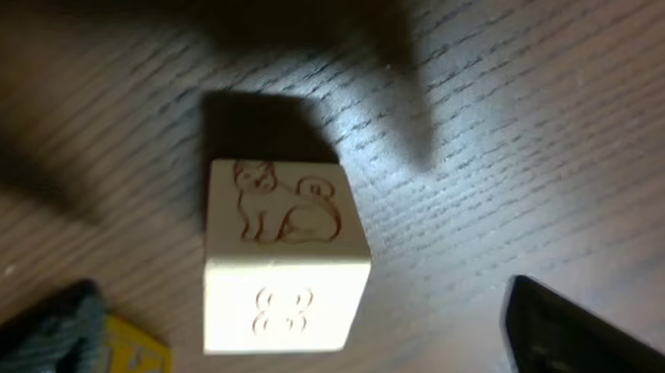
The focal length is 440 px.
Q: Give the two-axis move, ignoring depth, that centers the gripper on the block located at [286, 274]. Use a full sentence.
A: In the plane normal to the approach direction, the tool must move to align with the block located at [286, 274] by 1 mm to the left and 19 mm up.
